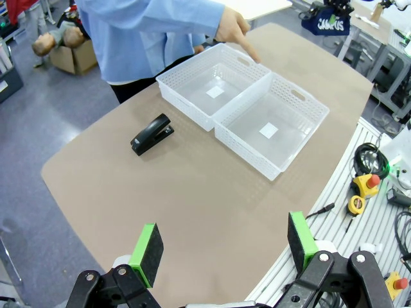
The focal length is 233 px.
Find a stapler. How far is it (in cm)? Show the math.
Pixel: (152, 134)
Edges: (133, 150), (170, 121)
Size in the image = √((170 - 133)² + (150 - 121)²) = 47 px
Actual size ≈ 11.7 cm
Distance = focal length × actual size / size in the image = 233 × 11.7 / 47 = 58.0 cm
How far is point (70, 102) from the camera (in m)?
1.880
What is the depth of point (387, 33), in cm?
167.1
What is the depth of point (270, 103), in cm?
70.3
